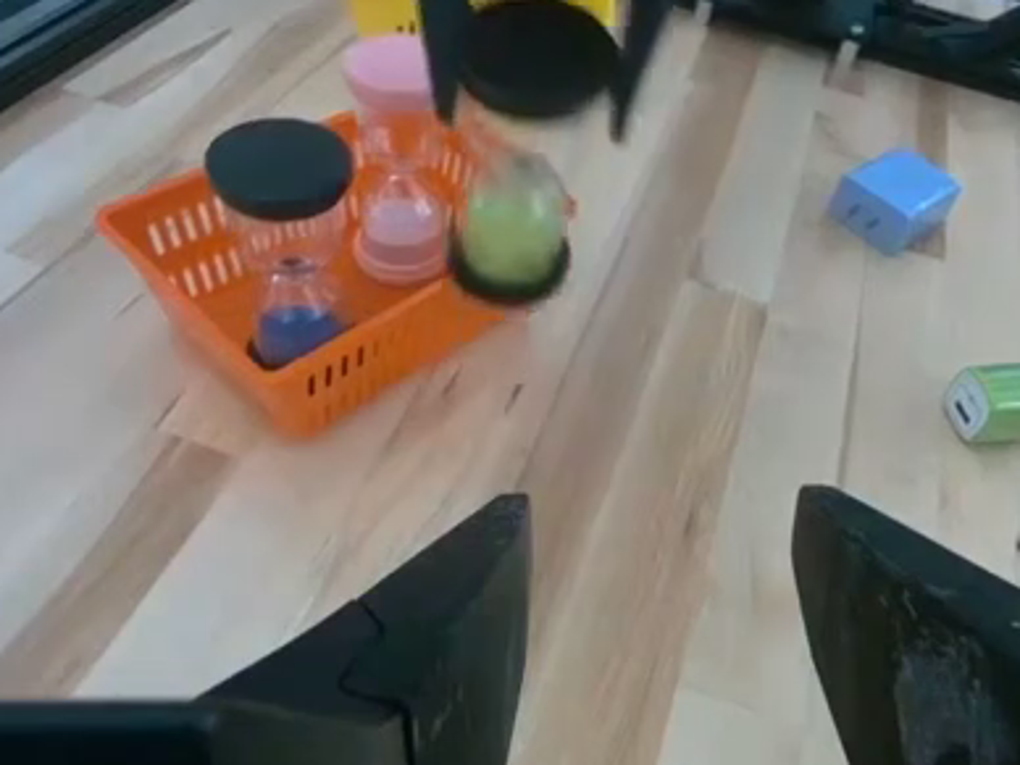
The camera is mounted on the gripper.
Query: Suppose I rotate this shot 90° clockwise to make it portrait. Will the small blue block at pixel (895, 193) sit lower or higher in the frame than the pink cap at pixel (387, 72)?
Result: lower
Query: Reading the objects left to right like words in a sentence, does the pink cap at pixel (387, 72) come before or after the small blue block at pixel (895, 193)?
Result: before
